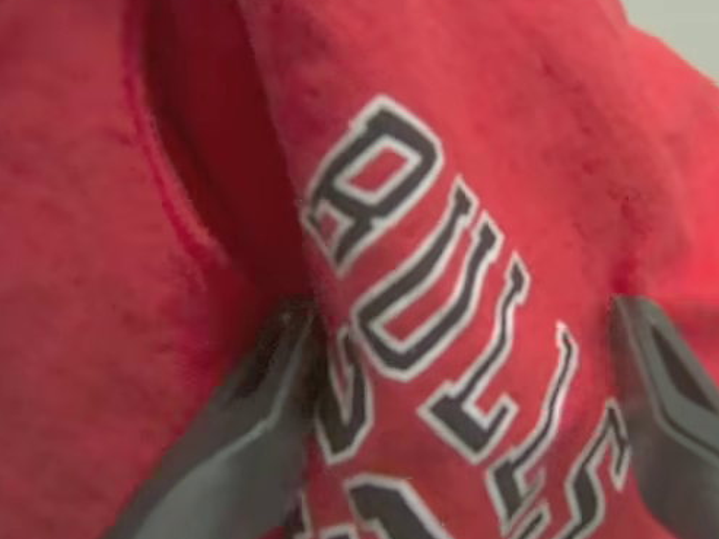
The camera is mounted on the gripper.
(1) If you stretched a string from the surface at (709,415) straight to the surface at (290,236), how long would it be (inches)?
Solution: 2.4 in
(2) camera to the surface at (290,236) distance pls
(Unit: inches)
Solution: 4.2 in
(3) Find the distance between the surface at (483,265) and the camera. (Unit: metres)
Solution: 0.095 m
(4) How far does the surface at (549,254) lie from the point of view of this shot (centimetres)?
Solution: 10.5 cm
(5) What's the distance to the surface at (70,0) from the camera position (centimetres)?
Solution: 8.8 cm
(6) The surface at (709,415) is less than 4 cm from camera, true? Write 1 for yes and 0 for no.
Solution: 0
